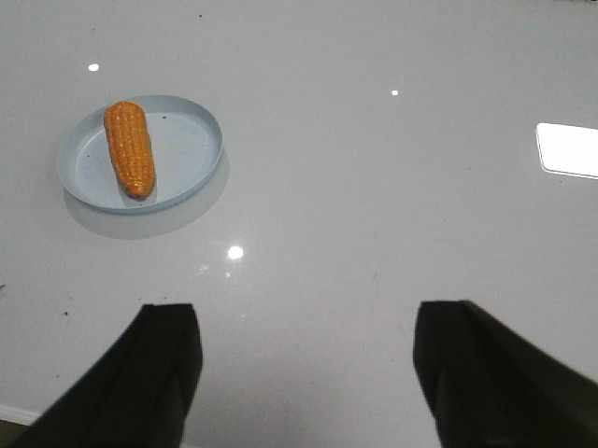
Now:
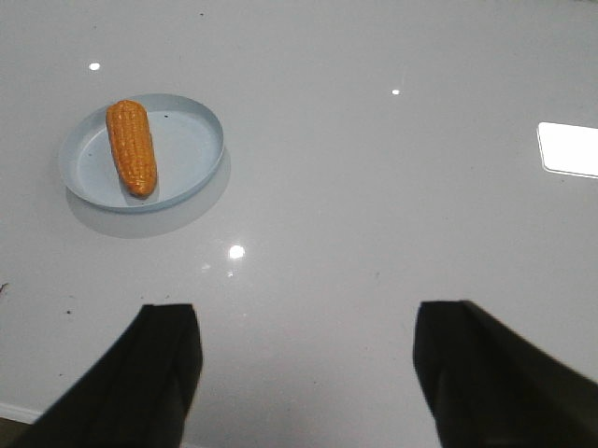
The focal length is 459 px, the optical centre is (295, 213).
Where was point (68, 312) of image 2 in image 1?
[66, 313]
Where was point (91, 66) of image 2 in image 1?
[90, 67]
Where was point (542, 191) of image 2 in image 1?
[540, 192]
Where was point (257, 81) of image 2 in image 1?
[255, 82]
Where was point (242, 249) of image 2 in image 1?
[240, 250]
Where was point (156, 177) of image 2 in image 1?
[154, 178]
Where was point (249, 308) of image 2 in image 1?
[247, 309]
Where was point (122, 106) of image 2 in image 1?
[121, 108]
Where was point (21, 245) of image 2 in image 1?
[19, 246]
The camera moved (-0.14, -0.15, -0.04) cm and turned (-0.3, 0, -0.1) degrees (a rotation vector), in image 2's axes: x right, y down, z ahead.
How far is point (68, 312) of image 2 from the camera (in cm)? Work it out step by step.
Same point in image 1: (66, 313)
Lens distortion: small
With the camera's turn undone = (66, 313) rotated by (0.3, 0, 0.1) degrees = (66, 310)
Parallax in x = 66 - 68 = -2 px, too small to triangulate
Estimated depth: about 42.1 cm
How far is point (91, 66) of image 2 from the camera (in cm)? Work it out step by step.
Same point in image 1: (90, 67)
Lens distortion: small
With the camera's turn undone = (90, 67) rotated by (0.3, 0, 0.1) degrees = (90, 64)
Parallax in y = 64 - 66 = -2 px, too small to triangulate
Estimated depth: about 64.7 cm
